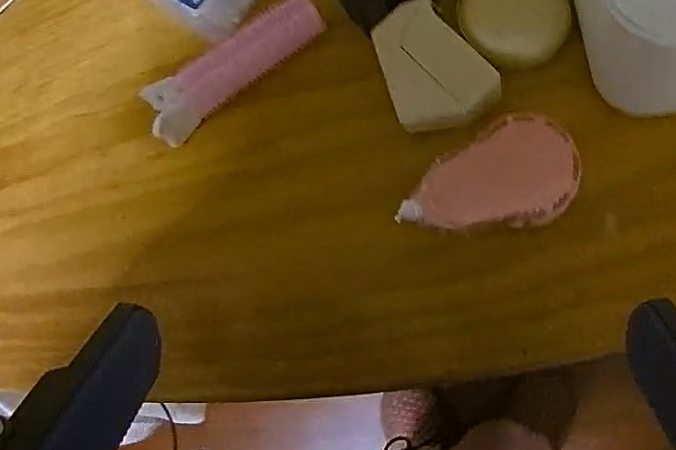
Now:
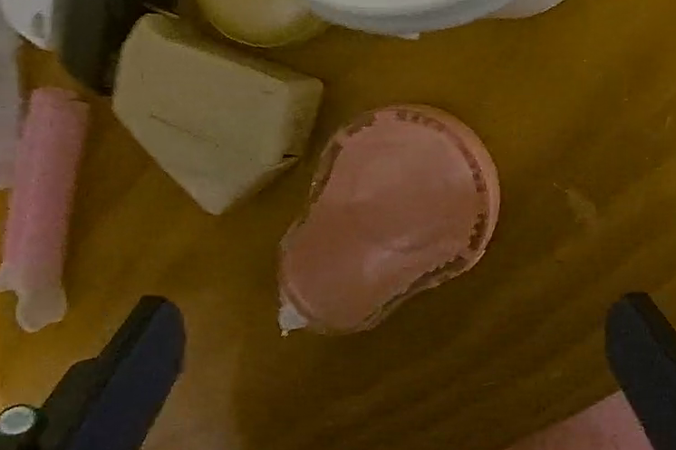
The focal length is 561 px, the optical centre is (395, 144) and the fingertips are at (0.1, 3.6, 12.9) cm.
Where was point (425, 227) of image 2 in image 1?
[533, 186]
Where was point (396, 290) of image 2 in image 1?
[495, 216]
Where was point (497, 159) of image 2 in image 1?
[577, 181]
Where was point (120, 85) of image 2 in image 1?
[383, 24]
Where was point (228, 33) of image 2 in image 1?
[469, 35]
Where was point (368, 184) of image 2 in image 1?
[513, 149]
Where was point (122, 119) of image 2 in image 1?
[374, 42]
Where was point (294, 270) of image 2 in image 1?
[432, 181]
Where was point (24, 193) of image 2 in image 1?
[242, 45]
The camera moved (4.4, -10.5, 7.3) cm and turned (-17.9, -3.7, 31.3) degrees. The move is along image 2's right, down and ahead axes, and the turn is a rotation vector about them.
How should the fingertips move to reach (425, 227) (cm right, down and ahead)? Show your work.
Same point in image 1: (533, 186)
Lens distortion: small
Without the rotation = (533, 186) rotated by (17.9, 3.7, -31.3) degrees = (531, -79)
Disparity in y = -79 - 227 = -306 px
Pixels from centre = -79 - 144 = -223 px
Depth = (focal length * move down - pixels from centre * move ahead) / disparity = (561 * (-10.5) - (-223) * 7.3) / (-306) = (-5890.5 - (-1627.9)) / (-306) = -4262.6 / (-306) = 13.9 cm
Right of the camera = (x - centre x) * depth / focal length = (425 - 395) * 13.9 / 561 = 0.7 cm
Down from the camera = (y - centre y) * depth / focal length = (227 - 144) * 13.9 / 561 = 2.1 cm
From the fingertips = (right, down, depth) - fingertips = (0.7, 2.1, 13.9) - (0.1, 3.6, 12.9) = (0.6, -1.5, 1.0) cm
Would the fingertips close on that exact spot? maybe
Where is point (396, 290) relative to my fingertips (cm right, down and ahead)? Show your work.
Same point in image 1: (495, 216)
Lens distortion: small
Without the rotation = (495, 216) rotated by (17.9, 3.7, -31.3) degrees = (510, -28)
Disparity in y = -28 - 290 = -318 px
Pixels from centre = -28 - 144 = -172 px
Depth = (focal length * move down - pixels from centre * move ahead) / disparity = (561 * (-10.5) - (-172) * 7.3) / (-318) = (-5890.5 - (-1255.6)) / (-318) = -4634.9 / (-318) = 14.6 cm
Right of the camera = (x - centre x) * depth / focal length = (396 - 395) * 14.6 / 561 = 0.0 cm
Down from the camera = (y - centre y) * depth / focal length = (290 - 144) * 14.6 / 561 = 3.8 cm
From the fingertips = (right, down, depth) - fingertips = (0.0, 3.8, 14.6) - (0.1, 3.6, 12.9) = (-0.1, 0.2, 1.7) cm
Would the fingertips close on that exact spot? no
